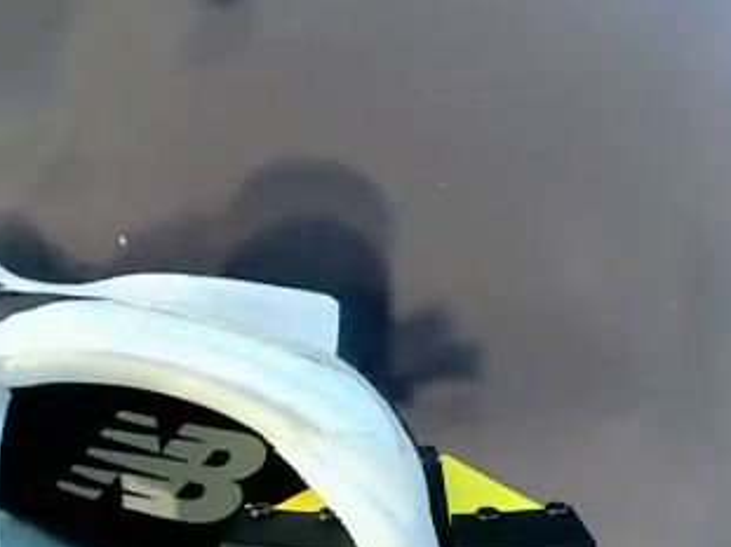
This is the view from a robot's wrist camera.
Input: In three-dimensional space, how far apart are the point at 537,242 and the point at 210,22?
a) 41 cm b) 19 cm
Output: b)
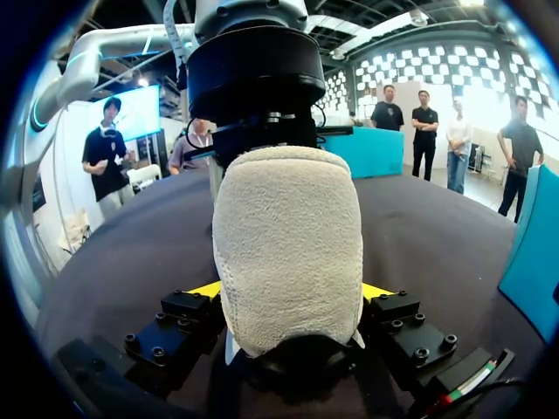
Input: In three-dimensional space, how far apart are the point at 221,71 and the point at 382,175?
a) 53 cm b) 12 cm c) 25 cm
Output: a)
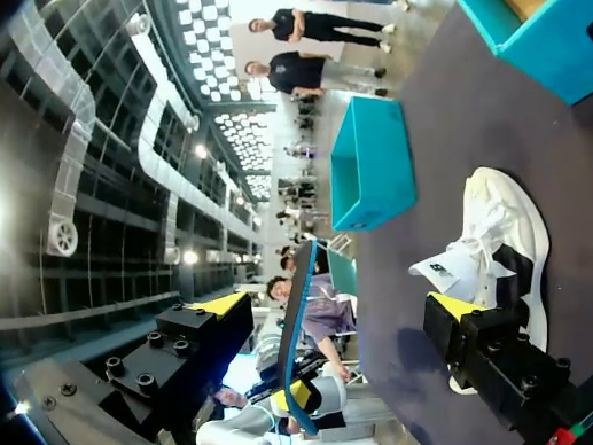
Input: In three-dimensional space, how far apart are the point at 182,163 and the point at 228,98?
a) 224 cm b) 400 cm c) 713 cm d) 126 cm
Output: a)
